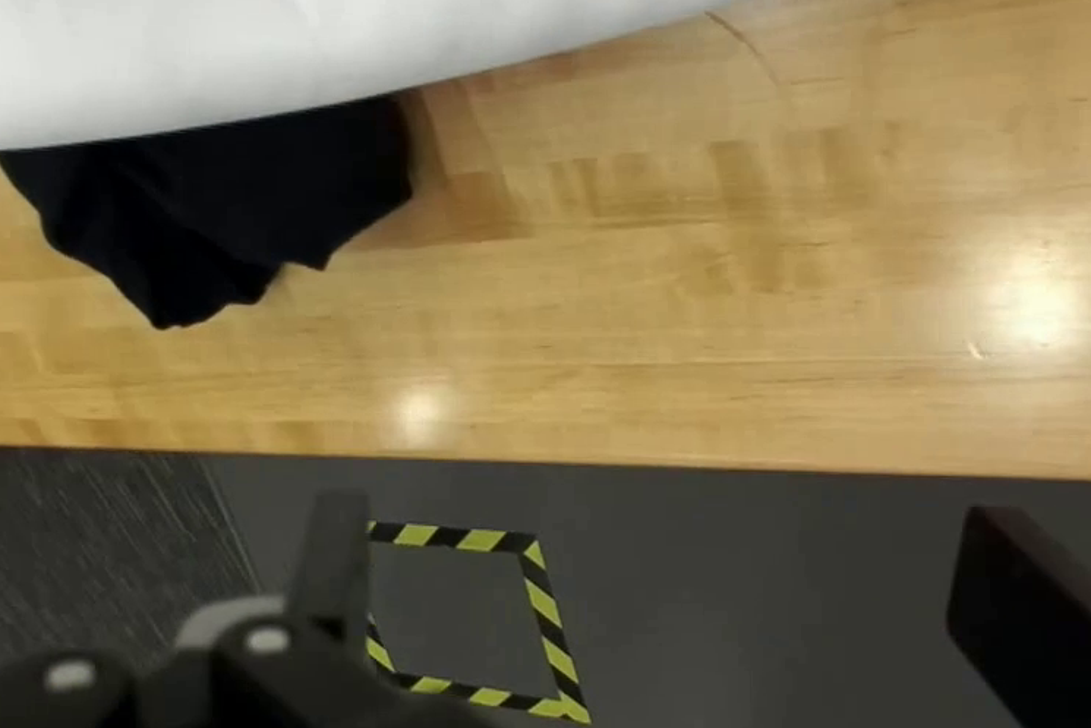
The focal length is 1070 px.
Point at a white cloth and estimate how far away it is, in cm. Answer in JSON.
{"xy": [31, 19], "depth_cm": 31.5}
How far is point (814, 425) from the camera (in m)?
0.38
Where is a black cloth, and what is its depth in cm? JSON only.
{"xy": [199, 207], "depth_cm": 37.6}
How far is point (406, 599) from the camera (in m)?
1.93
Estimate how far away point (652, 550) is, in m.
1.66
